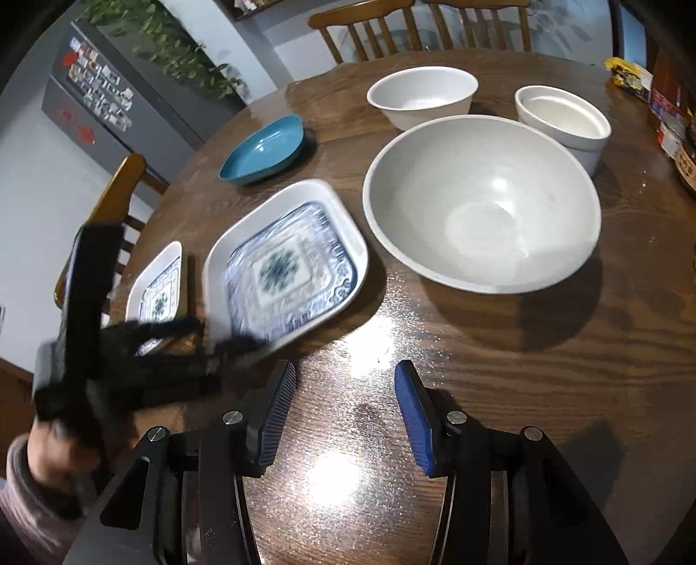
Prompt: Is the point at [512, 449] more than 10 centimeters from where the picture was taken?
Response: No

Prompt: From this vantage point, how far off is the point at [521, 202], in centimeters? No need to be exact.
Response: Approximately 15 centimeters

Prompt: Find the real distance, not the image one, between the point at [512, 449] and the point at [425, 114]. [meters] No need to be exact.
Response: Approximately 0.24 meters

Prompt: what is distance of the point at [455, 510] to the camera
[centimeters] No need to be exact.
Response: Approximately 4 centimeters

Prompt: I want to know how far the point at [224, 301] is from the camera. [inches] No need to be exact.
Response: Approximately 10 inches

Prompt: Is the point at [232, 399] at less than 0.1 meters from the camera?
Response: No

